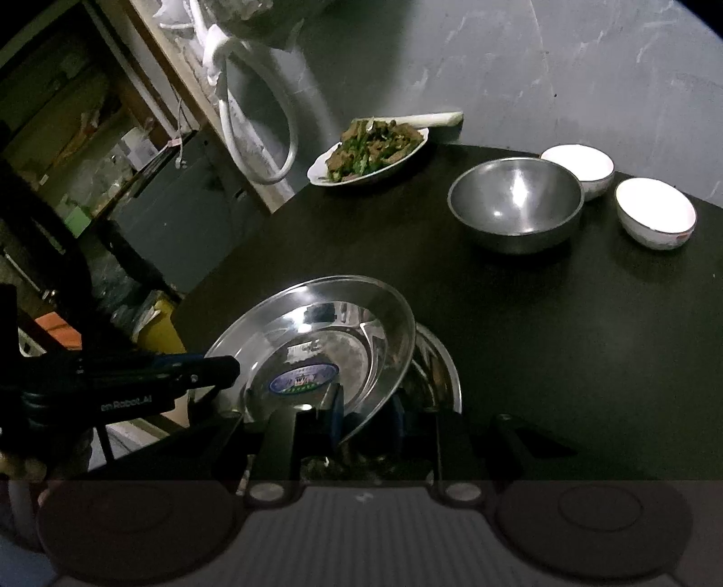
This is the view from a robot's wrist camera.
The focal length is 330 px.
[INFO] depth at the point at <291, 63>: 52.8 centimeters
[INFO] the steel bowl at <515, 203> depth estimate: 29.2 centimeters
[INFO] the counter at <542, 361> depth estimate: 21.8 centimeters
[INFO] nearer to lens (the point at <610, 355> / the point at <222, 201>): the point at <610, 355>
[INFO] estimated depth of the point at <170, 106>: 119.1 centimeters
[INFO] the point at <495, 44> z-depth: 28.4 centimeters
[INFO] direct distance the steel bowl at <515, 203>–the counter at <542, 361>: 16.1 centimeters
